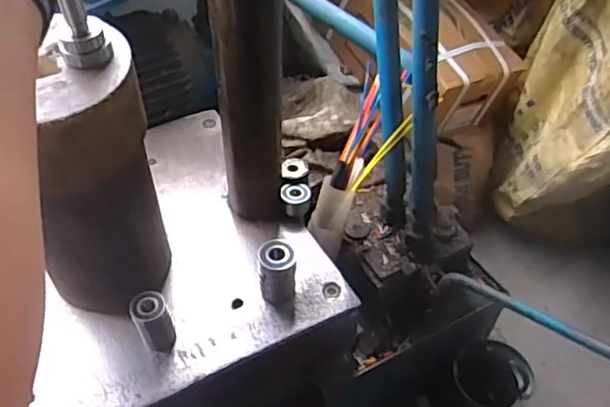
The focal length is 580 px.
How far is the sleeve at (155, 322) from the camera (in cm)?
58.1
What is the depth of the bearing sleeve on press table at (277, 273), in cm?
61.2
